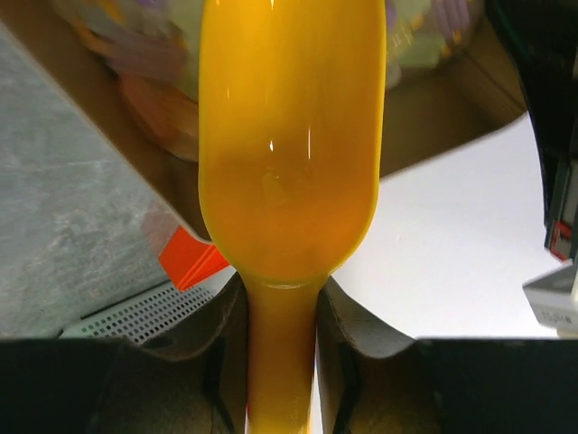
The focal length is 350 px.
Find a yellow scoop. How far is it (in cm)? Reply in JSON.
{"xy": [292, 72], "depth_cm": 8.9}
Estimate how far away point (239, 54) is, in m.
0.089
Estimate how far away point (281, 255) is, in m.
0.101
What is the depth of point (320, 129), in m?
0.093
